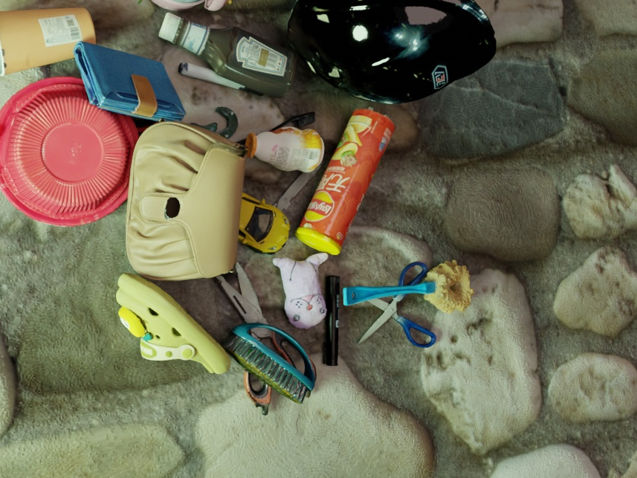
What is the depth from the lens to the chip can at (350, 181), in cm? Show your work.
Opposite edges: (376, 111), (314, 249)
Physical span parallel to the image plane: about 22.1 cm
Apparent span = sqrt((376 - 314)^2 + (249 - 111)^2) = 151 px
Focal length: about 680 px
Depth = focal length * physical span / apparent span = 680 * 22.1 / 151 = 99.5 cm
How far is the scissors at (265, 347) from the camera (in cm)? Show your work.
Opposite edges: (216, 276), (300, 403)
Physical span parallel to the image plane: about 21.5 cm
Apparent span = sqrt((300 - 216)^2 + (403 - 276)^2) = 152 px
Depth = focal length * physical span / apparent span = 680 * 21.5 / 152 = 96.2 cm
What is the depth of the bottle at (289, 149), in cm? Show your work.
Opposite edges: (245, 145), (324, 150)
Physical span parallel to the image plane: about 11.3 cm
Apparent span = sqrt((324 - 245)^2 + (150 - 145)^2) = 79 px
Depth = focal length * physical span / apparent span = 680 * 11.3 / 79 = 97.3 cm
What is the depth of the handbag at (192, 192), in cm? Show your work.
Opposite edges: (181, 122), (181, 281)
Physical span parallel to the image plane: about 20.1 cm
Apparent span = 281 - 122 = 159 px
Depth = focal length * physical span / apparent span = 680 * 20.1 / 159 = 86.0 cm
